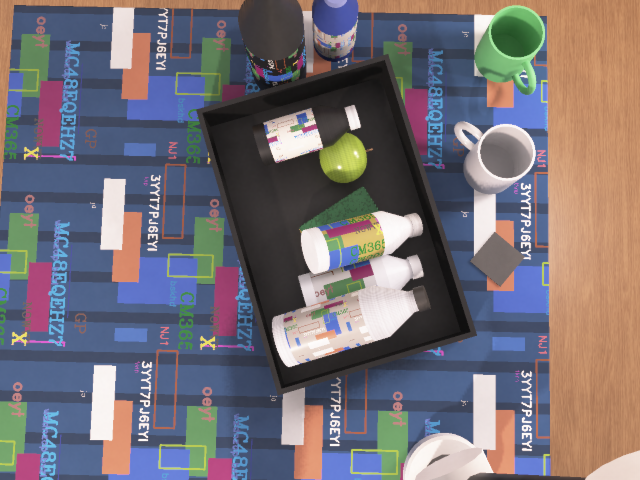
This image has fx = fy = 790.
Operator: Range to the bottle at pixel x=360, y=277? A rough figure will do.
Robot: 1.00 meters.
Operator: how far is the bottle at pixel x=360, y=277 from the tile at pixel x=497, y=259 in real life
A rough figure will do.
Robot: 0.20 meters.
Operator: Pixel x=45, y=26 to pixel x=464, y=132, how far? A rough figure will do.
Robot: 0.61 meters.
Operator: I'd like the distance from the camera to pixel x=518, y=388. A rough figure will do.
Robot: 1.06 meters.
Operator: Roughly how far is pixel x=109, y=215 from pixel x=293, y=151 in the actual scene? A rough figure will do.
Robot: 0.28 meters.
